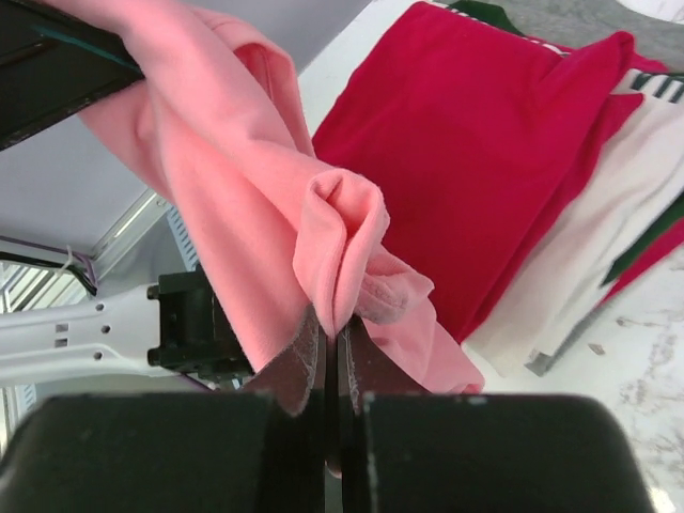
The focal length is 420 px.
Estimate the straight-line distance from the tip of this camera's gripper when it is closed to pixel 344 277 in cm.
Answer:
4.0

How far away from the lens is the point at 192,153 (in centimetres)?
15.2

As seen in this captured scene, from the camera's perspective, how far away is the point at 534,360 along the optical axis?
0.306m

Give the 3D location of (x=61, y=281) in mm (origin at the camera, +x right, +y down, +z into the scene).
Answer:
(-431, 37, 640)

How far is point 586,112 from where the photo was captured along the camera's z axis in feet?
0.762

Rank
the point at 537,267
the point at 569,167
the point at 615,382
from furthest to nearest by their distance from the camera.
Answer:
the point at 615,382 → the point at 537,267 → the point at 569,167

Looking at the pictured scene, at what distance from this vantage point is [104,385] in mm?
497

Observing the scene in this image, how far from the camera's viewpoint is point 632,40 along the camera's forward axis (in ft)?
0.754

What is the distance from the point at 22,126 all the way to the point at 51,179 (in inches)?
16.94

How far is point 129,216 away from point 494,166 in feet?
1.706

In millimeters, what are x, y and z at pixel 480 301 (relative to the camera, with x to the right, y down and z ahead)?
(81, 26, 242)

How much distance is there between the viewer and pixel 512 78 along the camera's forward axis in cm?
27.3

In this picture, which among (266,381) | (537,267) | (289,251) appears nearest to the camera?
(266,381)

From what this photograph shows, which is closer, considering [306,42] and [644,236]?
[644,236]

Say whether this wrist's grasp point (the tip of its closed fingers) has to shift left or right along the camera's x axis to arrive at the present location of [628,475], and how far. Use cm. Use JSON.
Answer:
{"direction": "right", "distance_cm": 2.3}

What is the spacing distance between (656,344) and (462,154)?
0.183m

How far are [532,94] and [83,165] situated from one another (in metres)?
0.510

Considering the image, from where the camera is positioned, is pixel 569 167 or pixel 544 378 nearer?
pixel 569 167

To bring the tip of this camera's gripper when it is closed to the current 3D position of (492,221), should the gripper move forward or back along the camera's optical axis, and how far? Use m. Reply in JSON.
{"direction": "forward", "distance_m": 0.096}

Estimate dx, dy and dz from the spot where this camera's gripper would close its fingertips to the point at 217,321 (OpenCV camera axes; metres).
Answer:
(-0.084, 0.024, 0.145)

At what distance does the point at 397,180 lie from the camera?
29.0 centimetres

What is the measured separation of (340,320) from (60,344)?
26.1cm

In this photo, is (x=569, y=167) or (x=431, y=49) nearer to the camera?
(x=569, y=167)

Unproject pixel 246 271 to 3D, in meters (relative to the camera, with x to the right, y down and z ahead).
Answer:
(-0.033, 0.005, 0.148)

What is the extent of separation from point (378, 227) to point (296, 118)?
0.269ft

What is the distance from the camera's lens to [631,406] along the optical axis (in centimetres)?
27.7

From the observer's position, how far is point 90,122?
0.187 metres
